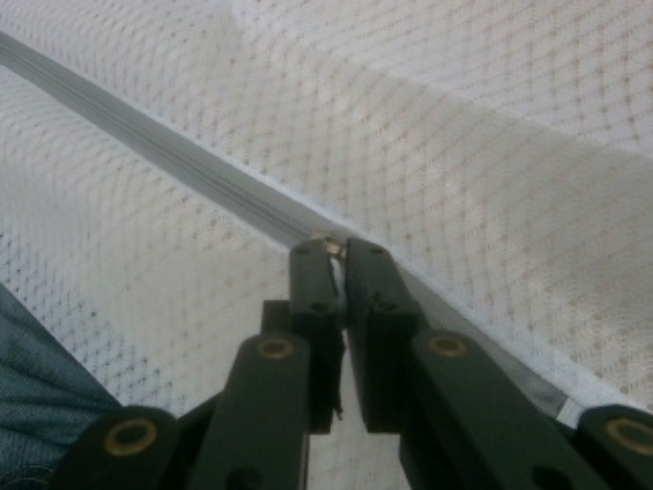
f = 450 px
(1) Can you see whether point [86, 47] or point [319, 105] is farther from the camera? Format: JSON
Solution: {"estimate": "point [86, 47]"}
(2) ok so point [594, 90] and point [129, 356], which one is further away from the camera in this shot
Format: JSON
Solution: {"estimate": "point [129, 356]"}
(3) If I drew a straight line from point [594, 90] to point [203, 301], how long would it be? I need it in mm. A rough figure will do. Format: JSON
Solution: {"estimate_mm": 144}
(4) What's the depth to point [209, 368]? I need it in mm. A rough figure will do. Format: JSON
Solution: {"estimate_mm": 161}
(5) What depth does the camera see point [203, 301] at? I need it in mm. A rough figure will do. Format: JSON
Solution: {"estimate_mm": 165}
(6) Find the real distance, not the image one, between point [209, 368] and point [129, 356]. I need it in mm. A rough figure will do. Format: JSON
Solution: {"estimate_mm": 35}
(7) I want to know how far point [392, 176] is from the camera. I need it in mm. A rough figure will do. Format: JSON
Solution: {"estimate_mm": 154}
